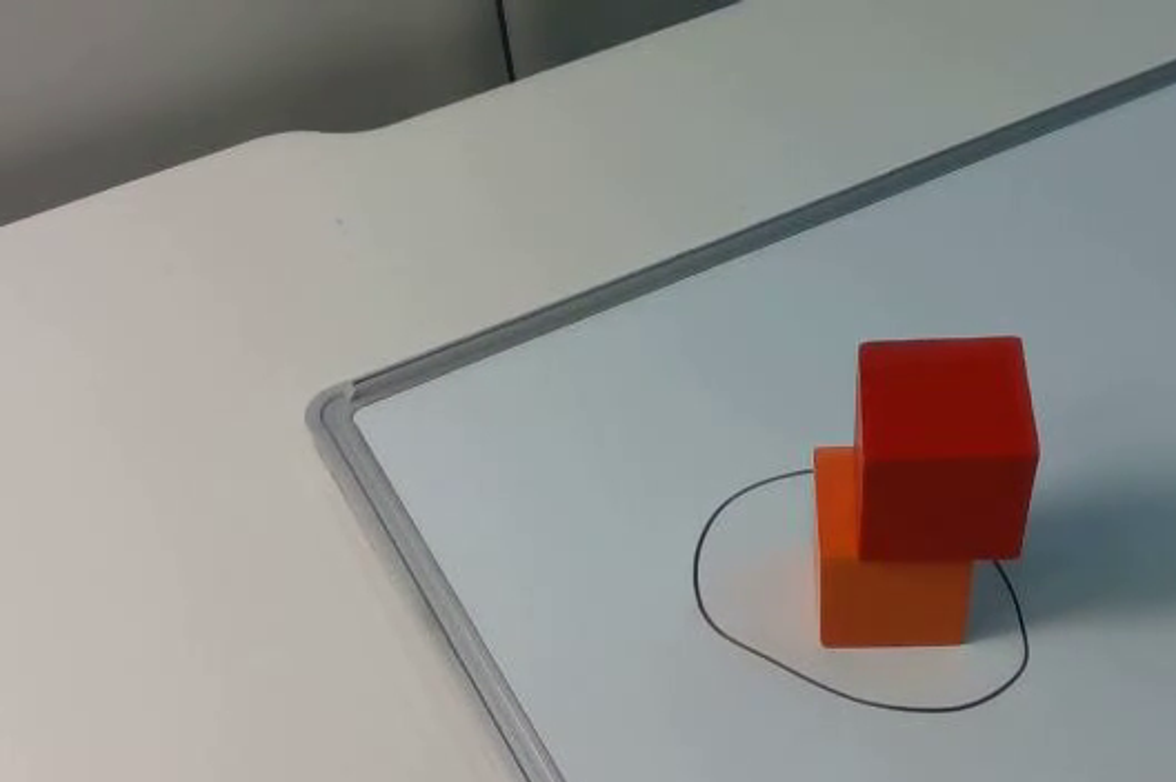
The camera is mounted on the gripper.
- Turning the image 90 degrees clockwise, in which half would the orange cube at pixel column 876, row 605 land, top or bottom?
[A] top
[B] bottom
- [B] bottom
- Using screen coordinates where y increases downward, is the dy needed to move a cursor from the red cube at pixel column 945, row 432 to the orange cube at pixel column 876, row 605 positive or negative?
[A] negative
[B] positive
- [B] positive
